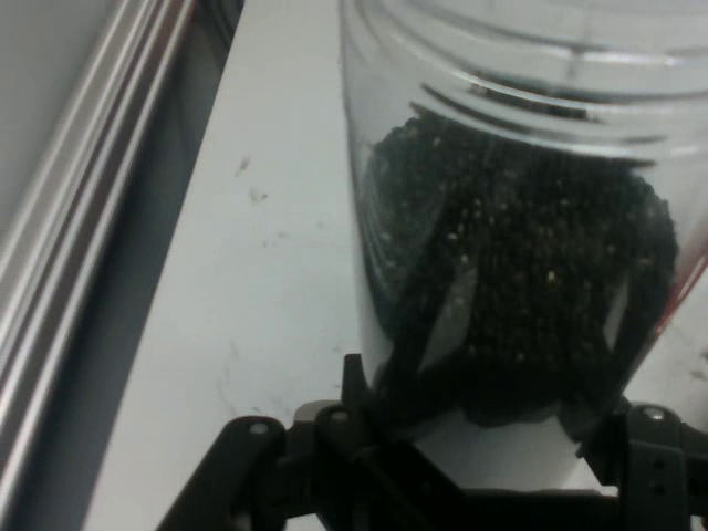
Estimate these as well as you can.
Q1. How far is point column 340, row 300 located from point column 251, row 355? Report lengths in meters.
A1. ~0.062 meters

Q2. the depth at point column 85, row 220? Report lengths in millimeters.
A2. ~603 millimeters

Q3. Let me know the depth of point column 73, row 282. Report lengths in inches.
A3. ~22.9 inches

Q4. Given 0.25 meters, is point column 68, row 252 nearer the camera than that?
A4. nope

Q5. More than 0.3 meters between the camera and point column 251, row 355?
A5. yep

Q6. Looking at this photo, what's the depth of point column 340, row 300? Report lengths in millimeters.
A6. ~405 millimeters

